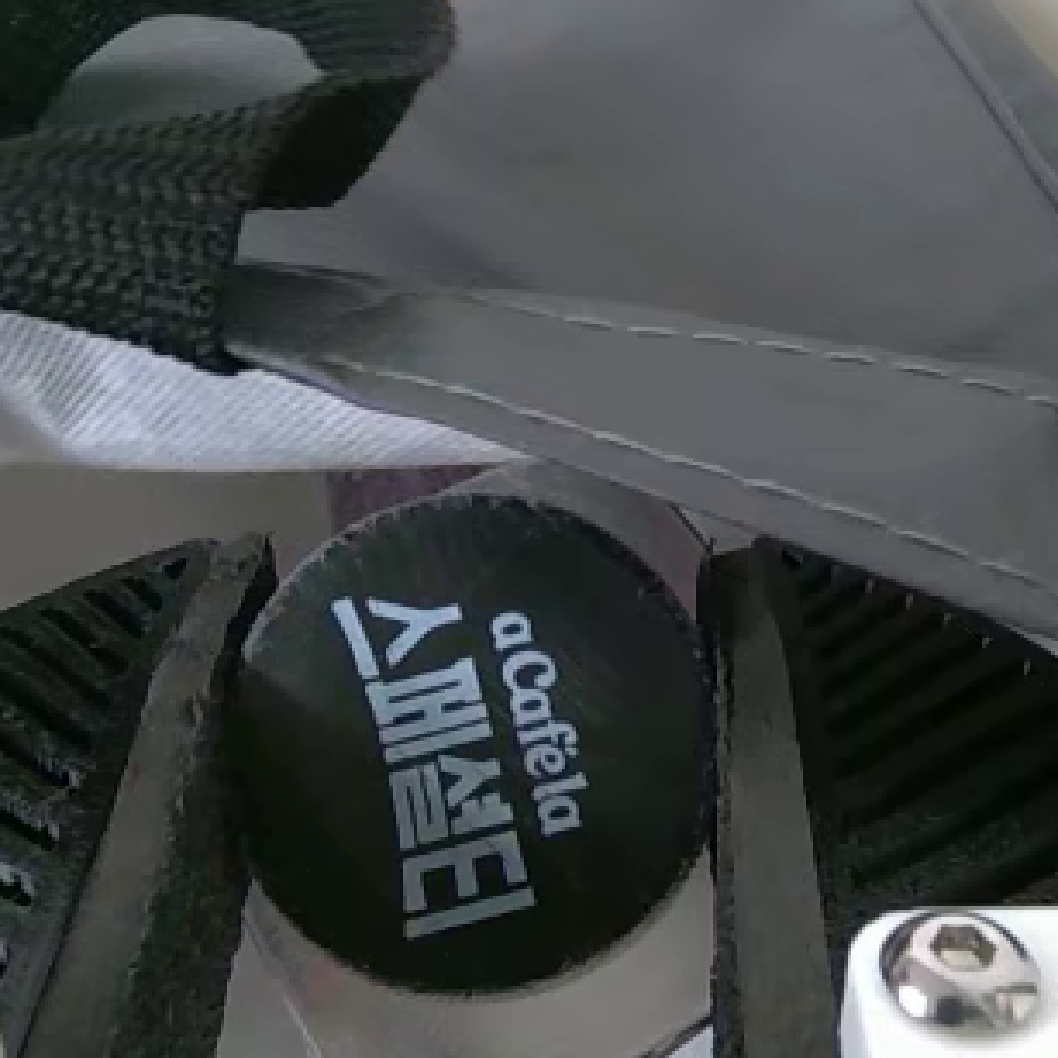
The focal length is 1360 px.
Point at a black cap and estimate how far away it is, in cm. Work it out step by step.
Position in the image: (470, 680)
Endpoints: (475, 494), (475, 990)
Apparent size = 990 - 494 = 496 px
Real size ≈ 3.7 cm
Distance = focal length * real size / apparent size = 1360 * 3.7 / 496 = 10.1 cm
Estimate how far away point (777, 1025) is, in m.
0.067
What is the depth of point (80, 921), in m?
0.075
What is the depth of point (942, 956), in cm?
6.5
